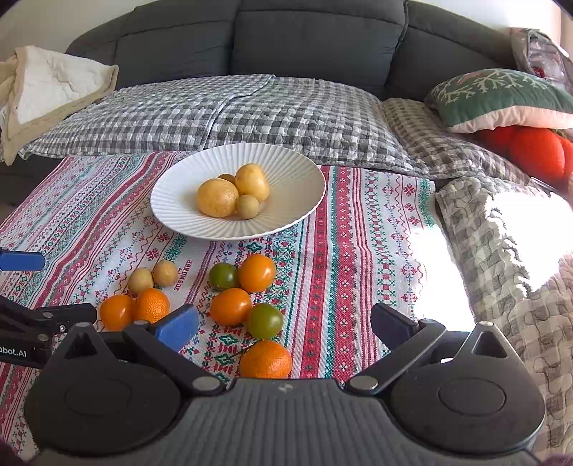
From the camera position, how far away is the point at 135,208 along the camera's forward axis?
0.326m

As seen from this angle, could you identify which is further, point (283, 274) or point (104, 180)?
point (104, 180)

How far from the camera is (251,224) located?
28.2 centimetres

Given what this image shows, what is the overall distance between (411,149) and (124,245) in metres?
0.487

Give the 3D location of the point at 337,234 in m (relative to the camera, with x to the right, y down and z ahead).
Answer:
(0.060, -0.010, 0.300)

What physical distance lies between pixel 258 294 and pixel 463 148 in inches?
15.83

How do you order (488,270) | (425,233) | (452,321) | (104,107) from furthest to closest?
(104,107), (425,233), (488,270), (452,321)

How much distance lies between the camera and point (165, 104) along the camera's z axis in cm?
49.2

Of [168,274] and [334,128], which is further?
[334,128]

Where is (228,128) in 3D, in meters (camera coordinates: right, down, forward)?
(-0.099, -0.205, 0.436)

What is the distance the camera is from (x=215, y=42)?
75.4cm

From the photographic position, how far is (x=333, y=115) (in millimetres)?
451

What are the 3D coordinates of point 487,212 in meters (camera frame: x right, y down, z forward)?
(0.258, -0.040, 0.265)

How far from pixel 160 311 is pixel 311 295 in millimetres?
135

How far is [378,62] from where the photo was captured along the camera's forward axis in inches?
26.18

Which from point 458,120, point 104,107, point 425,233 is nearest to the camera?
point 425,233

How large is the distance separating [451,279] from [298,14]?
0.899 m

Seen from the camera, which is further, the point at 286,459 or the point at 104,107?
the point at 104,107

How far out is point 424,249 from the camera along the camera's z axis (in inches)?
11.05

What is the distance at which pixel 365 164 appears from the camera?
37.7 centimetres

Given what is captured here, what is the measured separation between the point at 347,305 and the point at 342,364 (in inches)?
2.31

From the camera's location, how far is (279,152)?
37.1 centimetres

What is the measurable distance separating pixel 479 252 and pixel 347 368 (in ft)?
0.702
